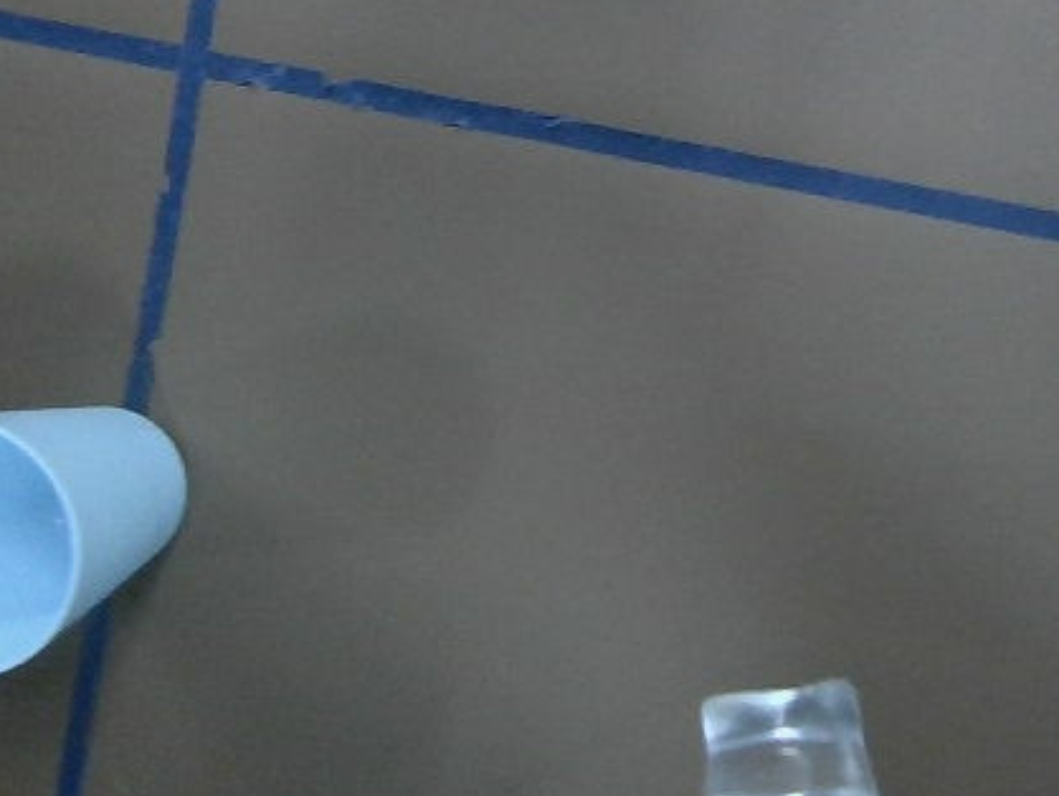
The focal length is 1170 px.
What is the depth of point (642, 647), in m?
0.406
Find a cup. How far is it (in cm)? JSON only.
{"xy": [13, 520], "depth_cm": 40.9}
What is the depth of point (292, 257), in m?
0.415
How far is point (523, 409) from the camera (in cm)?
40.8
